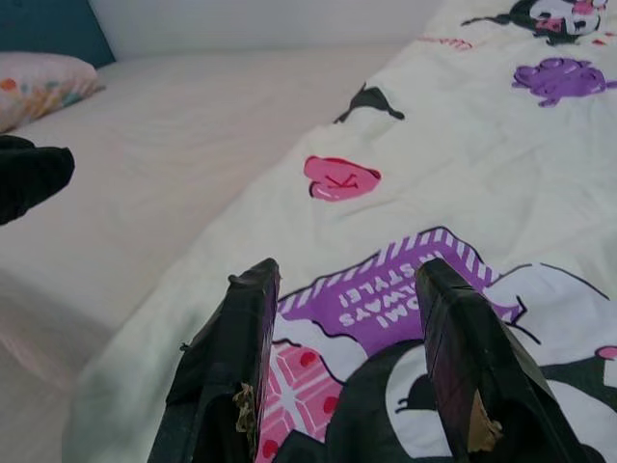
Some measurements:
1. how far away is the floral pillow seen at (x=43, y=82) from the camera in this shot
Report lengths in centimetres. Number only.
99.2
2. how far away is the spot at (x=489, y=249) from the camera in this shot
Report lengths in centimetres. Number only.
25.4
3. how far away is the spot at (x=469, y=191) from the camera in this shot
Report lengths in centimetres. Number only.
30.8
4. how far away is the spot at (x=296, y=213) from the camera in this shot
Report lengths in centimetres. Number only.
31.6
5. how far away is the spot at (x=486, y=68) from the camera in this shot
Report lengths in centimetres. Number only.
50.7
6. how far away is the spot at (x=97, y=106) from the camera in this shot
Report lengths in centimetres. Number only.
94.4
